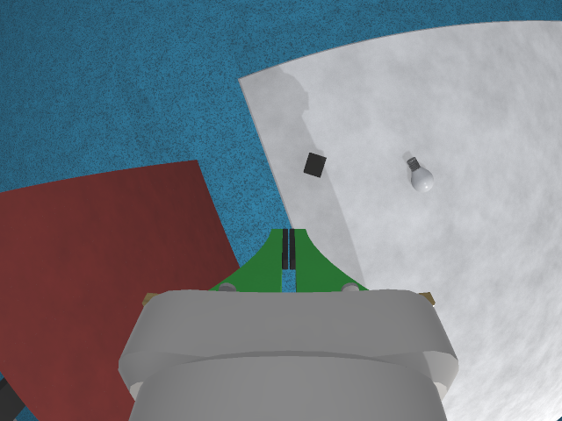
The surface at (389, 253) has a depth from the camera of 32.3 centimetres.
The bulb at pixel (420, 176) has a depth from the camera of 28.2 centimetres.
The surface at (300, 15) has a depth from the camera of 109.9 centimetres.
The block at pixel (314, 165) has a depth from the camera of 28.8 centimetres.
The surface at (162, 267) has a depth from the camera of 66.6 centimetres.
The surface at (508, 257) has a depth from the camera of 32.5 centimetres.
